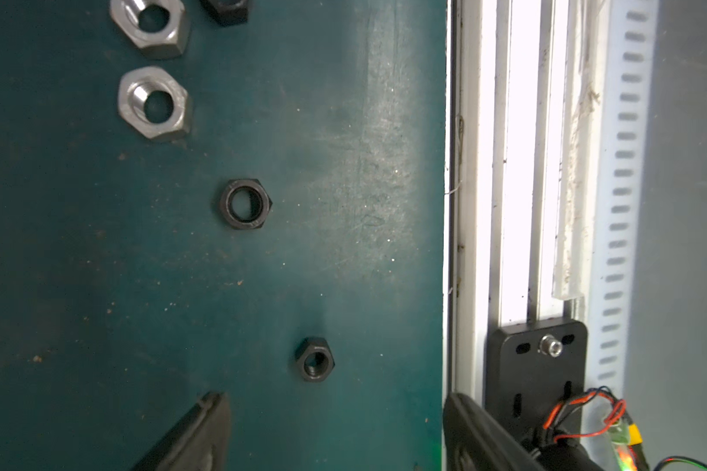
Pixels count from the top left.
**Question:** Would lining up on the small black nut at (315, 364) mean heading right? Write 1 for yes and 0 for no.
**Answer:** 0

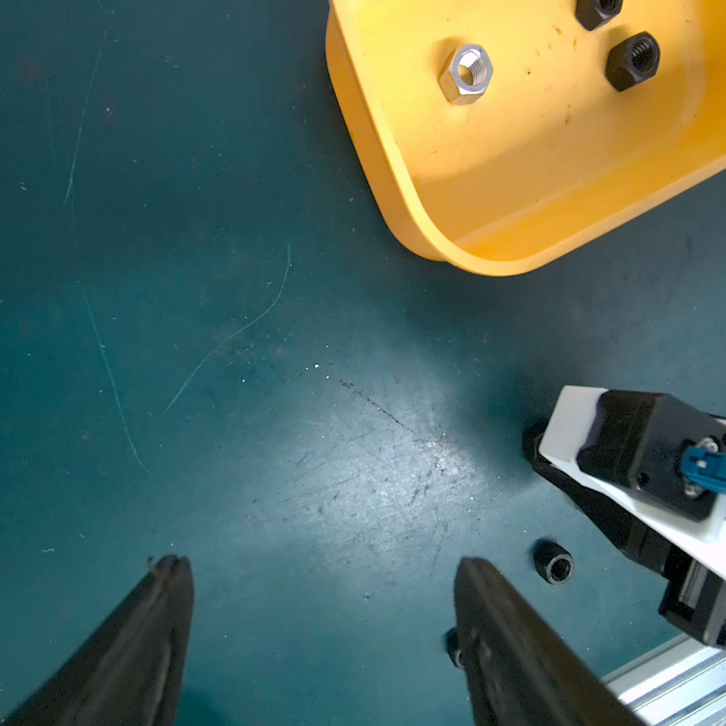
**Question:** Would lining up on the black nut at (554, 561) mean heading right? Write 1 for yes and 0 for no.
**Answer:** 1

